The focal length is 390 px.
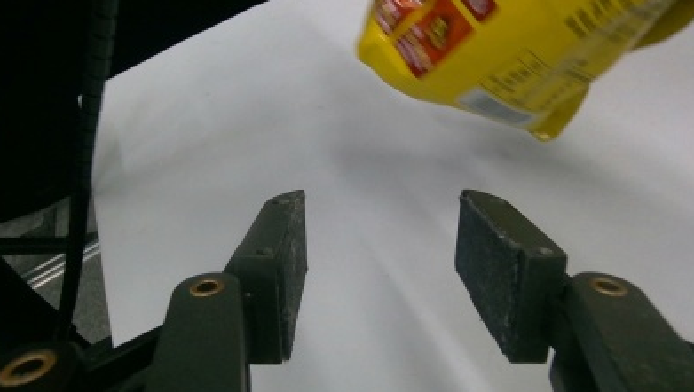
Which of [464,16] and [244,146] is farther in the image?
[244,146]

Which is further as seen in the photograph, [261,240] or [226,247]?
[226,247]

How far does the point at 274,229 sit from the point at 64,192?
1241 mm

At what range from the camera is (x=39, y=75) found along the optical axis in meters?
0.826

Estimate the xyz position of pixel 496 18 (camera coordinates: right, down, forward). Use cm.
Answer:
(4.5, -5.4, 11.6)

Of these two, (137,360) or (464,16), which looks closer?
(137,360)

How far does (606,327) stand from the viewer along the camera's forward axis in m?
0.057

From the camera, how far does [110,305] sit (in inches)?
7.98

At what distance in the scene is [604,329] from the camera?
0.184 ft

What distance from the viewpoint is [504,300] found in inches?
2.98

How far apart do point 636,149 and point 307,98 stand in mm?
191

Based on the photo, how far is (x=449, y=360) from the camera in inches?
5.73

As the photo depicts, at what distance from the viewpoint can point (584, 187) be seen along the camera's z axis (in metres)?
0.176

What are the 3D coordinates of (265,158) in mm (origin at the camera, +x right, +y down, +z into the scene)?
(-50, -23, 241)

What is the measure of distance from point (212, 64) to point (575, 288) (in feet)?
1.073

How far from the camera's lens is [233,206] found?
22.4 centimetres

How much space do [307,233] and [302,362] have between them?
0.064 metres

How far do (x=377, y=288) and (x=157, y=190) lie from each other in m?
0.163

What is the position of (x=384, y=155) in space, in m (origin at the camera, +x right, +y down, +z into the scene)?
(0.021, -0.023, 0.218)

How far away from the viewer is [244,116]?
0.273m

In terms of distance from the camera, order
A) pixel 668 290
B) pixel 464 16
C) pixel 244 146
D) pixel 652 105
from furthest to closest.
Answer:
pixel 244 146 > pixel 652 105 > pixel 668 290 > pixel 464 16

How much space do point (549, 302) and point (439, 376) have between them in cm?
8.7

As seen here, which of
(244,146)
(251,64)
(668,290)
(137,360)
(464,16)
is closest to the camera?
(137,360)
